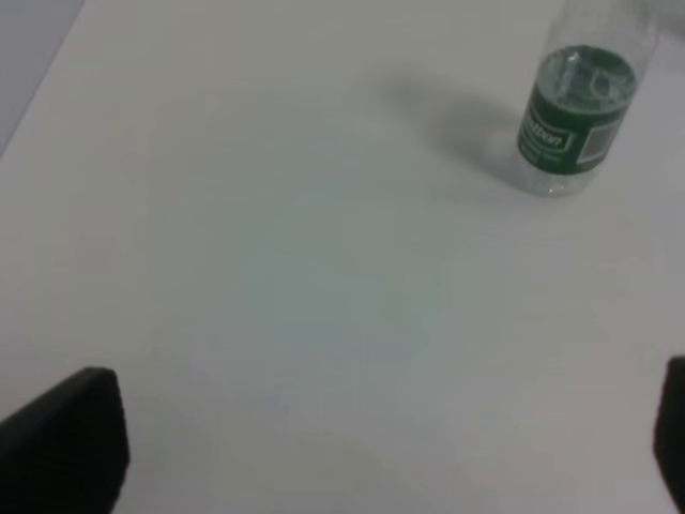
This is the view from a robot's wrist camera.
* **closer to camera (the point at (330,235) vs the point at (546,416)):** the point at (546,416)
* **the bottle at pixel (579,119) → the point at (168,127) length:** 30.0 cm
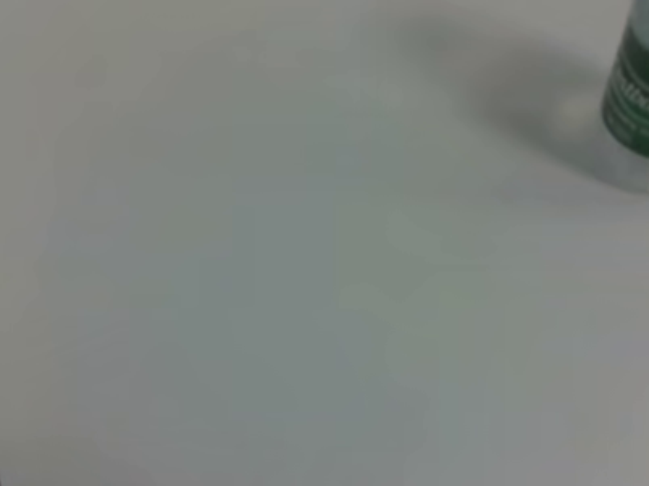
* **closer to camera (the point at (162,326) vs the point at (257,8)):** the point at (162,326)
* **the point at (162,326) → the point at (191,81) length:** 15.1 cm
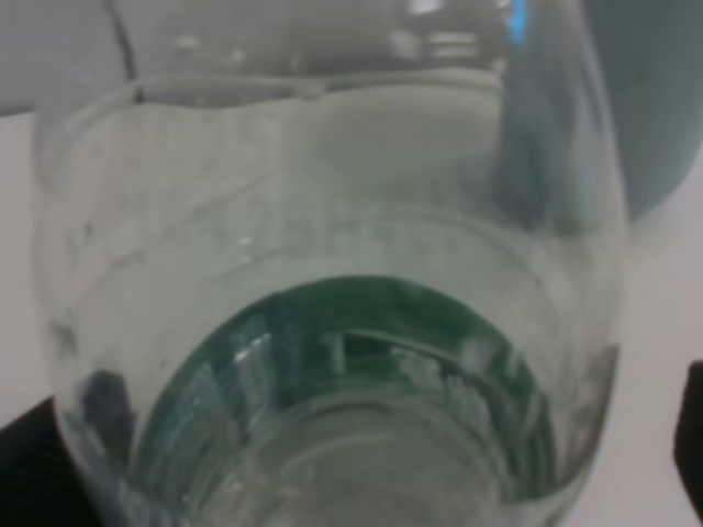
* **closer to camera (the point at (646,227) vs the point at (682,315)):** the point at (682,315)
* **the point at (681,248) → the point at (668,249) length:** 0.5 cm
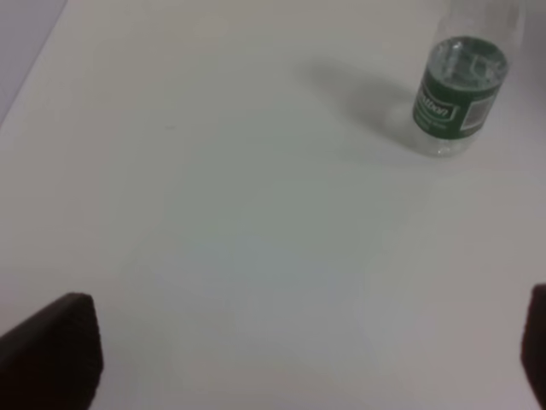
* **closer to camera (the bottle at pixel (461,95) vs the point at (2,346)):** the point at (2,346)
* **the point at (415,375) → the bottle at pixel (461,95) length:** 20.6 cm
